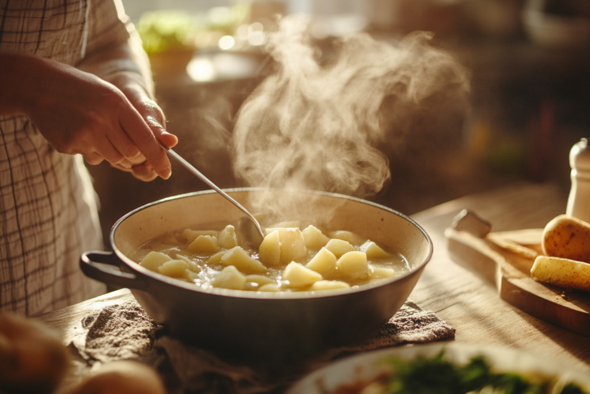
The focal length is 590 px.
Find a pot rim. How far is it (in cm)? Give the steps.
Pixel: (267, 293)
Endpoints: (111, 246), (429, 258)
Size in pixels = sqrt((429 - 111)**2 + (258 - 246)**2) = 318 px
Physical size ~ 27.1 cm
Depth = focal length * physical size / size in pixels = 590 * 27.1 / 318 = 50.3 cm
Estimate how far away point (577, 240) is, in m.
0.707
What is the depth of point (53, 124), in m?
0.632
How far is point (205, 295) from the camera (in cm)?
49.3
